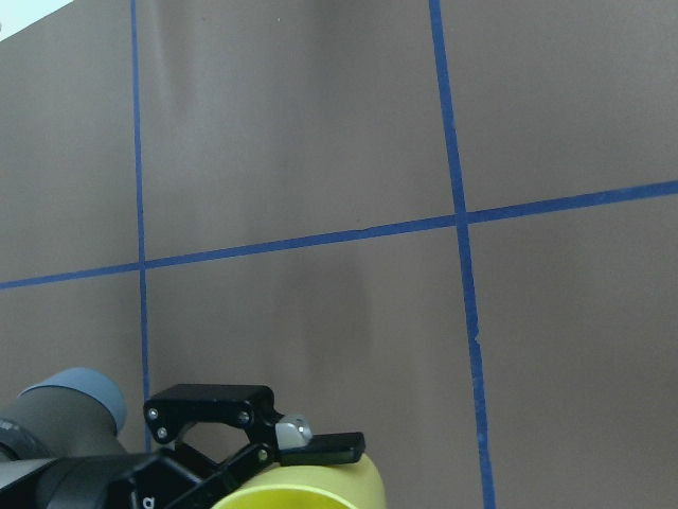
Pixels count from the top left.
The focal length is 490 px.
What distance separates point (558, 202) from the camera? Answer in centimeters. Roughly 39.1 centimeters from the viewpoint.
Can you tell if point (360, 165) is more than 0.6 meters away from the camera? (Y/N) N
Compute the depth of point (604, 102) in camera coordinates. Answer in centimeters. Approximately 37.9 centimeters.
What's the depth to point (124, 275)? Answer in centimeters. The camera is 62.1 centimeters from point (124, 275).
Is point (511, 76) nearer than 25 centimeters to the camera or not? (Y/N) N
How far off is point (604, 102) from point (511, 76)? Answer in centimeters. Around 7.6 centimeters.
